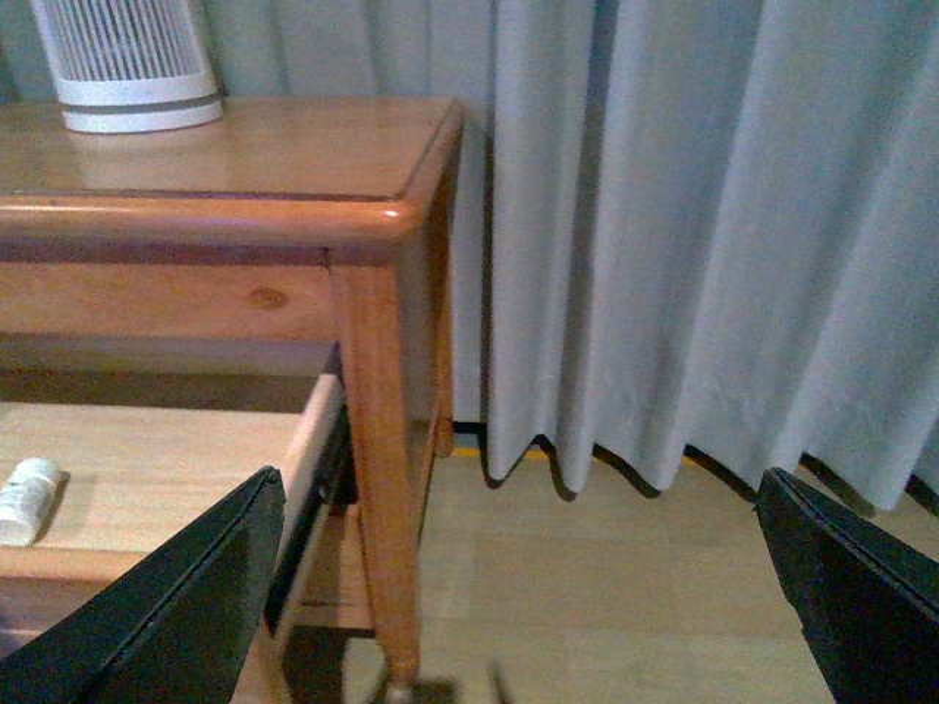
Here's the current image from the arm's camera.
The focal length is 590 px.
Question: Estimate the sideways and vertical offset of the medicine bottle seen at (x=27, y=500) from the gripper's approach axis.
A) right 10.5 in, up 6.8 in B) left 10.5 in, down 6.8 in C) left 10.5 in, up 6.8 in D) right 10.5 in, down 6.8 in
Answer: B)

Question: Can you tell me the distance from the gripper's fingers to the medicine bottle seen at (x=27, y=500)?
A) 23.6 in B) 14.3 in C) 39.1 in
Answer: B)

